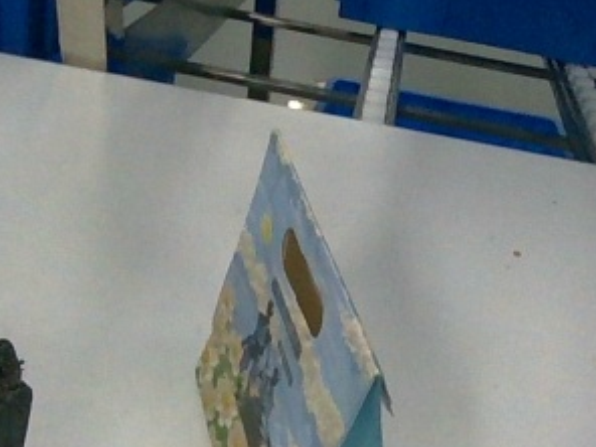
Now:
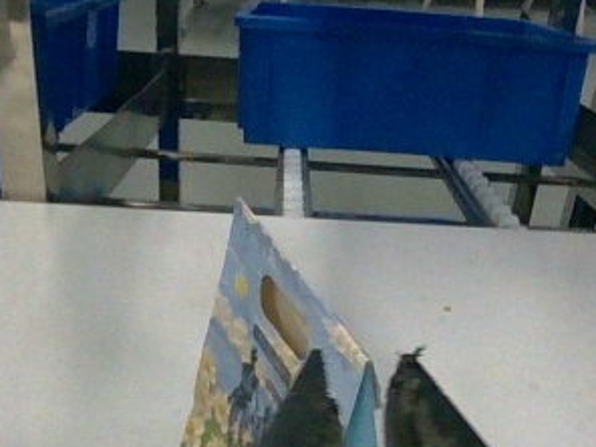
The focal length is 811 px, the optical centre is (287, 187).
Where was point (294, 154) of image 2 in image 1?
[391, 36]
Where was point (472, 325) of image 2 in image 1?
[540, 276]
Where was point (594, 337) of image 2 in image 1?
out of view
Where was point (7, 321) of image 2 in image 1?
[43, 201]
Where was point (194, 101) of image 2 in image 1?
out of view
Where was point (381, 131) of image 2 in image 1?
[490, 23]
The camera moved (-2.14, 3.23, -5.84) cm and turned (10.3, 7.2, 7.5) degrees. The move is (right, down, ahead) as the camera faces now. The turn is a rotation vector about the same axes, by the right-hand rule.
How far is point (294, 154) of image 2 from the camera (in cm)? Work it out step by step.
In image 1: (391, 36)
Lens distortion: small
Corrected for the turn = (391, 36) rotated by (-10.3, -7.2, -7.5) degrees = (277, 178)
Shift in y = 178 - 154 = 24 px
Pixels from centre = 178 - 187 = -9 px
Depth = (focal length * move down - pixels from centre * move ahead) / shift = (811 * 3.23 - (-9) * (-5.84)) / 24 = (2619.53 - 52.56) / 24 = 2566.97 / 24 = 107.0 cm
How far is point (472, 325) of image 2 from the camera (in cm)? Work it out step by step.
In image 1: (540, 276)
Lens distortion: small
Corrected for the turn = (540, 276) rotated by (-10.3, -7.2, -7.5) degrees = (457, 395)
Shift in y = 395 - 325 = 70 px
Pixels from centre = 395 - 187 = 208 px
Depth = (focal length * move down - pixels from centre * move ahead) / shift = (811 * 3.23 - 208 * (-5.84)) / 70 = (2619.53 - (-1214.72)) / 70 = 3834.25 / 70 = 54.8 cm
